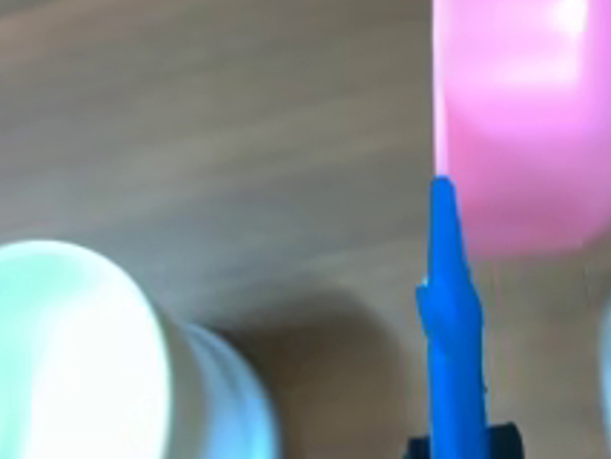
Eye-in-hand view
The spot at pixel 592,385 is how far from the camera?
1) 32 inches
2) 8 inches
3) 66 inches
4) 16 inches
4
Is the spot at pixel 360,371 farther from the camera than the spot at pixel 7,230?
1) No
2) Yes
1
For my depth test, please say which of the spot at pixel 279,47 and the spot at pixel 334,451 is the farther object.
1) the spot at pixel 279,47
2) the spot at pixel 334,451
1
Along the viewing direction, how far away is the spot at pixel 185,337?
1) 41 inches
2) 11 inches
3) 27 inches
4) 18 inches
4
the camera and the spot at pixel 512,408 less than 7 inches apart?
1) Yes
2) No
2
